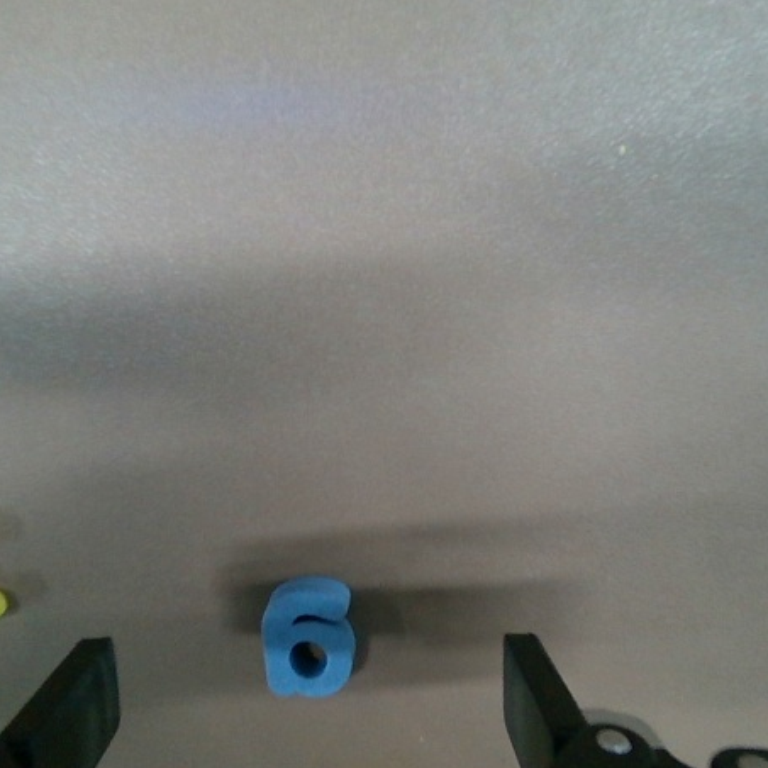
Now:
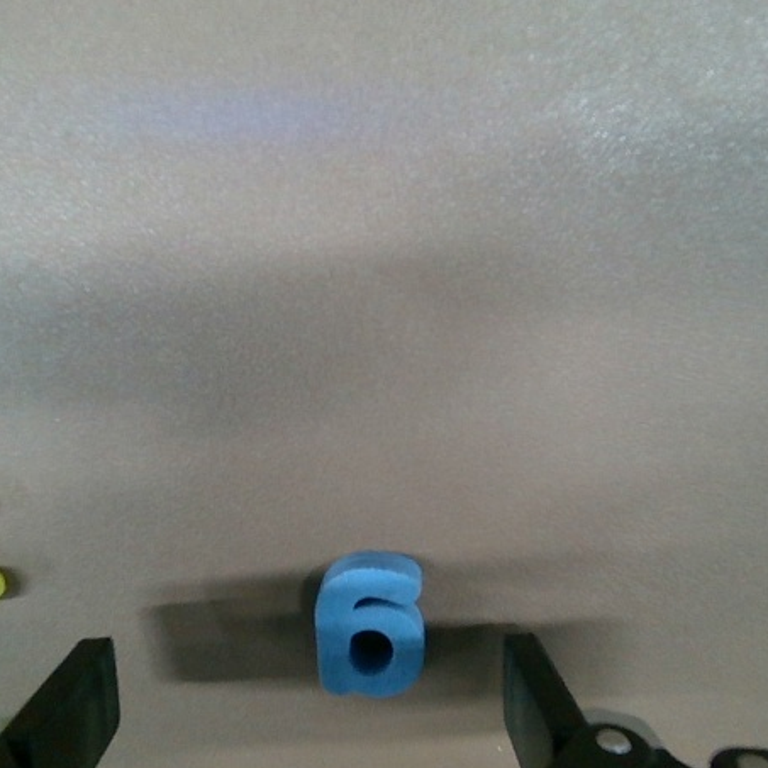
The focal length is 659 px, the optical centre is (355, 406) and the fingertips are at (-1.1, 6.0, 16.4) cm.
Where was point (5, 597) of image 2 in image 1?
[7, 614]
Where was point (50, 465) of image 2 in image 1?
[46, 498]
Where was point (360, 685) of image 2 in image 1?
[301, 686]
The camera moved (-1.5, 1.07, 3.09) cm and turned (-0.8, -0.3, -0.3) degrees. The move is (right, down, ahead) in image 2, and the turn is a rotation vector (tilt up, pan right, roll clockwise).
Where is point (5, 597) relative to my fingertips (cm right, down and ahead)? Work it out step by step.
In image 1: (7, 614)
Lens distortion: small
Without the rotation = (7, 614) rotated by (0.8, 0.3, 0.3) degrees = (12, 602)
Shift in x = 12 - 5 = 7 px, too small to triangulate
Estimated depth ≈ 15.8 cm
Right of the camera = (x - centre x) × depth / focal length = (5 - 355) × 15.8 / 659 = -8.4 cm
Down from the camera = (y - centre y) × depth / focal length = (597 - 406) × 15.8 / 659 = 4.6 cm
From the fingertips = (right, down, depth) - fingertips = (-8.4, 4.6, 15.8) - (-1.1, 6.0, 16.4) = (-7.3, -1.4, -0.6) cm
Would the fingertips close on that exact spot? no
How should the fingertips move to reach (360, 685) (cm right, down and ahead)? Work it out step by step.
In image 1: (301, 686)
Lens distortion: small
Without the rotation = (301, 686) rotated by (0.8, 0.3, 0.3) degrees = (303, 675)
Shift in x = 303 - 360 = -57 px
Pixels from centre = 303 - 355 = -52 px
Depth = (focal length × move right - pixels from centre × move ahead) / shift = (659 × (-1.5) - (-52) × 3.09) / (-57) = (-988.5 - (-160.68)) / (-57) = -827.82 / (-57) = 14.5 cm
Right of the camera = (x - centre x) × depth / focal length = (360 - 355) × 14.5 / 659 = 0.1 cm
Down from the camera = (y - centre y) × depth / focal length = (685 - 406) × 14.5 / 659 = 6.1 cm
From the fingertips = (right, down, depth) - fingertips = (0.1, 6.1, 14.5) - (-1.1, 6.0, 16.4) = (1.2, 0.1, -1.9) cm
Would the fingertips close on that exact spot? yes
